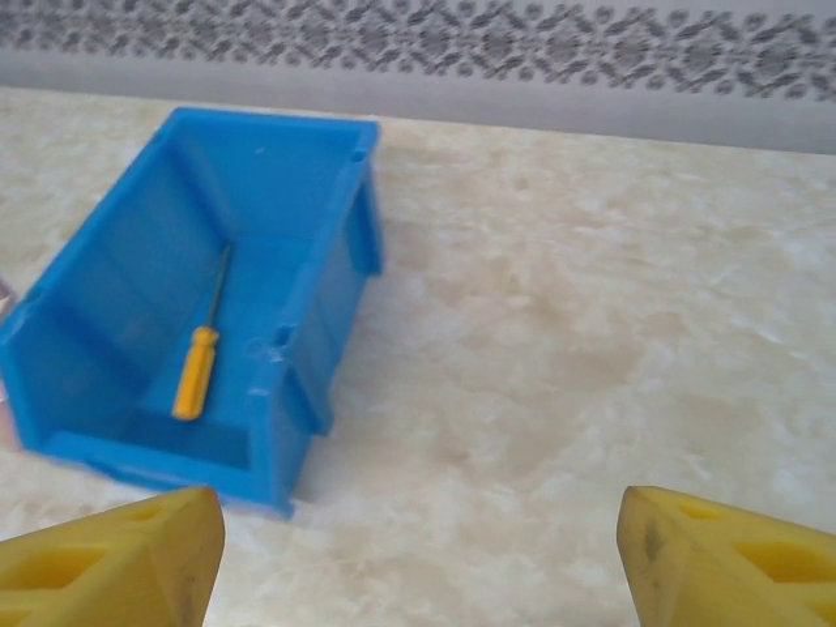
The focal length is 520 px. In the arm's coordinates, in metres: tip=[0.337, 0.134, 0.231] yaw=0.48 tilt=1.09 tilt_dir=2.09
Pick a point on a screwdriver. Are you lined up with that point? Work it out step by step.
Screwdriver: pixel (196, 375)
Spot straight below the gripper: below the picture
Offset right in the picture ≈ -0.162 m
Offset up in the picture ≈ 0.148 m
Picture right, in the arm's axes = (cos(yaw), sin(yaw)) = (cos(0.48), sin(0.48)) = (0.887, 0.462)
Picture up, in the arm's axes = (-sin(yaw), cos(yaw)) = (-0.462, 0.887)
Move = offset right × picture right + offset up × picture up = -0.162 × (0.887, 0.462) + 0.148 × (-0.462, 0.887) = (-0.212, 0.056) m
Goal = tip + move = (0.337, 0.134) + (-0.212, 0.056) = (0.125, 0.190) m
Distance to move = √((-0.212)² + 0.056²) = 0.219 m
Lined up (within 0.02 m)? 0.219 ≥ 0.02, so no
